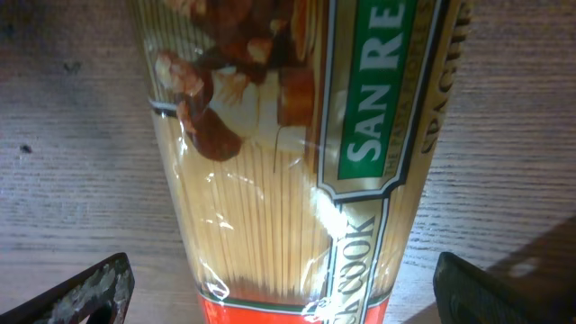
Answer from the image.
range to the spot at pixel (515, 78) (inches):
3.7
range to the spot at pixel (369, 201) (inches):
3.4
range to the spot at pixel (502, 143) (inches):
4.2
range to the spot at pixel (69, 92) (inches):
4.1
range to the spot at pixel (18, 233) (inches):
5.5
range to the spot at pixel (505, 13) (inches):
3.4
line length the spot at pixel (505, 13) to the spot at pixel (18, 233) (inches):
8.6
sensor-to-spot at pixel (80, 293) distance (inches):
2.7
